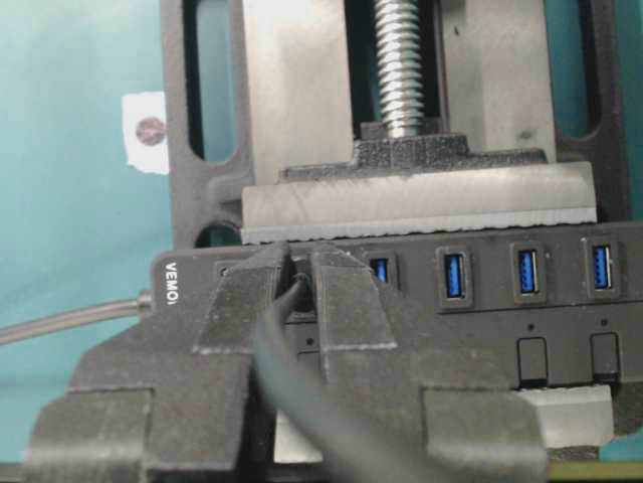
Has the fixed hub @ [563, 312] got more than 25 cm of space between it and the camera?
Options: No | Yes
No
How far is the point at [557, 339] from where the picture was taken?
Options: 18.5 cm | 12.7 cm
18.5 cm
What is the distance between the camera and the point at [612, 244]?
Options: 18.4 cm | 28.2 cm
18.4 cm
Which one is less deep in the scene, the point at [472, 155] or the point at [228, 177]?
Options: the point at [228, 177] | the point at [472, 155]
the point at [472, 155]
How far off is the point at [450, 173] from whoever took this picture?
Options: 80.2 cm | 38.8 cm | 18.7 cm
18.7 cm
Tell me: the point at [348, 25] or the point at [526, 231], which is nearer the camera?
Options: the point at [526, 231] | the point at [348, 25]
the point at [526, 231]
